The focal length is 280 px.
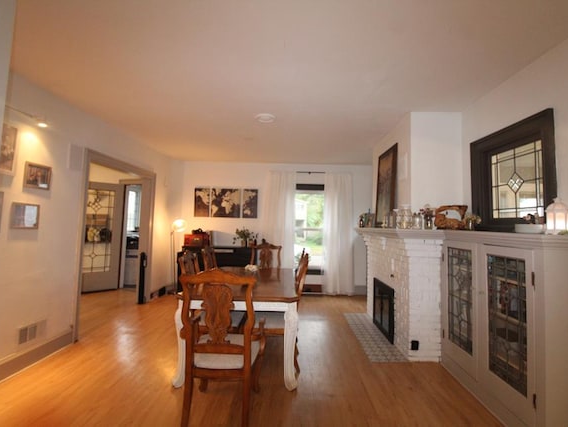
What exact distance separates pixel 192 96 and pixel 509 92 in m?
2.85

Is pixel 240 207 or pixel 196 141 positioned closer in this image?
pixel 196 141

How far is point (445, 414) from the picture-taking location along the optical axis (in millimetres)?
1935

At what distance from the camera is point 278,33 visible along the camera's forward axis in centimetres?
182

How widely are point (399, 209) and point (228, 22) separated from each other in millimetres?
2285

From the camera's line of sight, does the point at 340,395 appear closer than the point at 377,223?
Yes

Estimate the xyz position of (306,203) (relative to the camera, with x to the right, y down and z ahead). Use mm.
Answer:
(486, -204, 5706)

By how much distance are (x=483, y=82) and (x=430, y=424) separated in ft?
8.85

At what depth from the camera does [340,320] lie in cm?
392

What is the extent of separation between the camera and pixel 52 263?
2.89 metres

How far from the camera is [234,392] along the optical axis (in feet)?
7.21

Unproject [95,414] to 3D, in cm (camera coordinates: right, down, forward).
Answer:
(-129, 137, 194)

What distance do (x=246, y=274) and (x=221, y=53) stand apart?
211 cm

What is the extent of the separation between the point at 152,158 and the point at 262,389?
13.1 feet

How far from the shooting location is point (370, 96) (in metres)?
2.64

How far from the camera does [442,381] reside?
2.37m

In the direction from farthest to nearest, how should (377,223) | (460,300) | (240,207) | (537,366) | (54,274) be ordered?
(240,207) → (377,223) → (54,274) → (460,300) → (537,366)

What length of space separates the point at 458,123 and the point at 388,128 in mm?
788

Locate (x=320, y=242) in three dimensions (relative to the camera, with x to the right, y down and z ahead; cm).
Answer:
(77, 60, 566)

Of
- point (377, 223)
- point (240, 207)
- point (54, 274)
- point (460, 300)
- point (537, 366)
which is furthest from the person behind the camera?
point (240, 207)

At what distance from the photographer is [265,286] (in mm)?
2554

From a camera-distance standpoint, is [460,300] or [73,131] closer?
[460,300]

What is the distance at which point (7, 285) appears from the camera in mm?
2450
